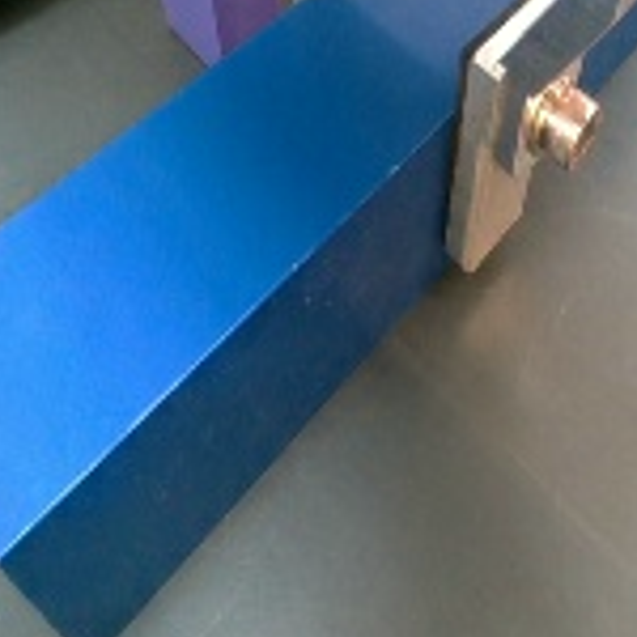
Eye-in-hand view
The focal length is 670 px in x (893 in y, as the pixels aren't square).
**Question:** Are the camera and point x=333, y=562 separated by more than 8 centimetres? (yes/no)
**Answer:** Yes.

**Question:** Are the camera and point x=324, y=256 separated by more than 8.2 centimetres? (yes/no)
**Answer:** Yes.

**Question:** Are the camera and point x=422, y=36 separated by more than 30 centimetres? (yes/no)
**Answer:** No.

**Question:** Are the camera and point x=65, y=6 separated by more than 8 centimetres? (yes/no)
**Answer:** Yes.

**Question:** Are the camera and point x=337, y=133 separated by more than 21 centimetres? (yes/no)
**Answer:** No.

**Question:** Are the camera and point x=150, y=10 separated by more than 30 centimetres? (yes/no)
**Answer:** No.

